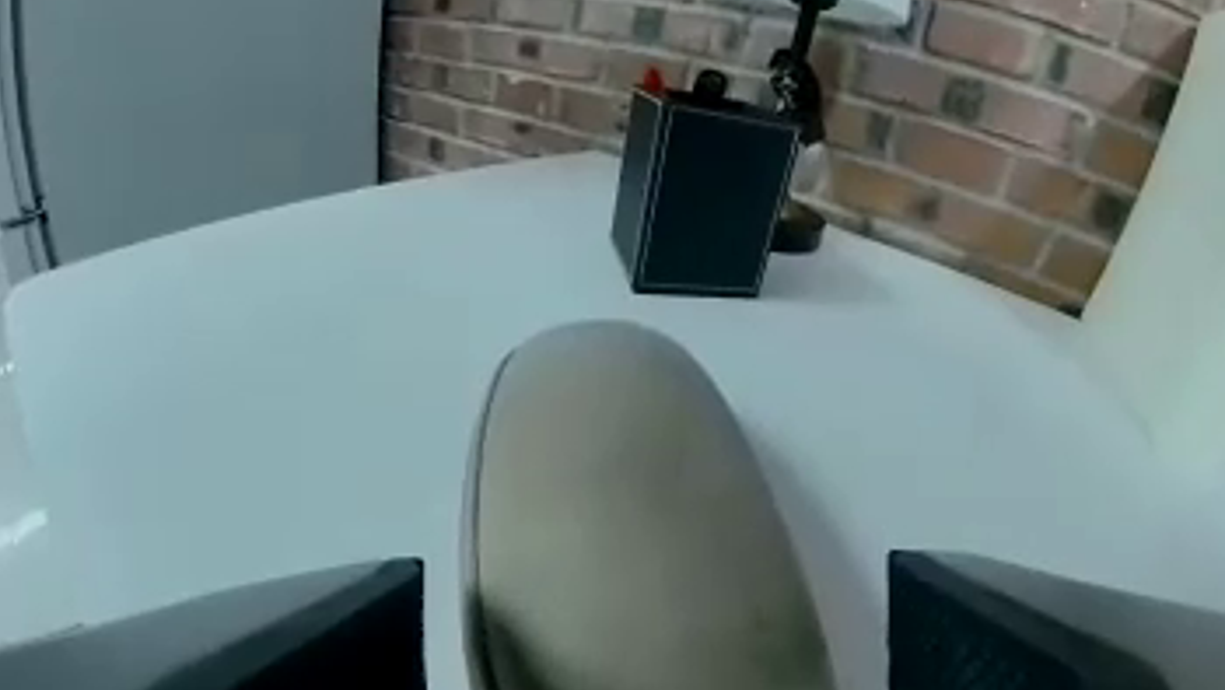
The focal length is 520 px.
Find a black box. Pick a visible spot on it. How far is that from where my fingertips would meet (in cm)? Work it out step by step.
Where the fingertips would meet: at (726, 541), depth ≈ 11.0 cm
Black box: at (705, 180), depth ≈ 30.0 cm
Ahead = object depth - fingertip depth = 30.0 - 11.0 = 19.0 cm
Right of the fingertips ≈ 0.0 cm
Down from the fingertips ≈ -12.3 cm
Distance = √(ahead² + right² + down²) = √(19.0² + 0.0² + (-12.3)²) = 22.6 cm
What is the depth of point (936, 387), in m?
0.30
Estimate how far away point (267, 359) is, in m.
0.20
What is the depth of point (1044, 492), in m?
0.23
